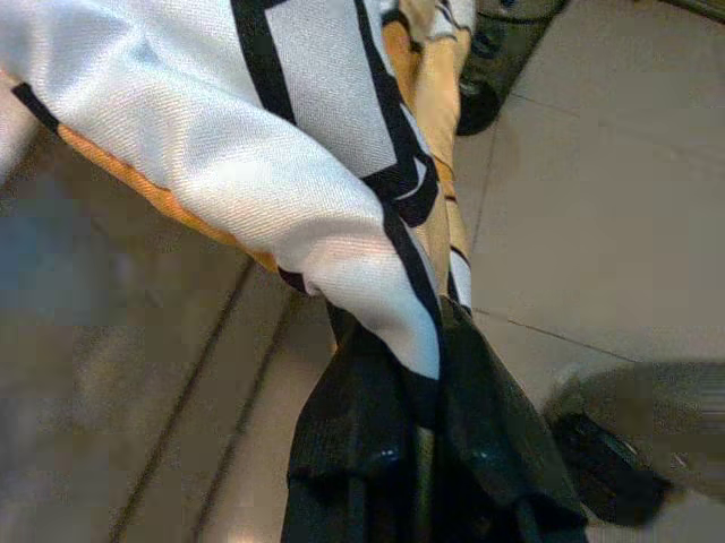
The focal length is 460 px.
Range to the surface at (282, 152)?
It's about 2.6in away.
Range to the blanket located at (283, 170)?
It's about 2.5in away.
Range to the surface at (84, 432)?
It's about 8.9in away.
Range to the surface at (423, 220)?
It's about 3.0in away.
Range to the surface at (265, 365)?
It's about 25.8in away.
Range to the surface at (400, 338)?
It's about 2.6in away.
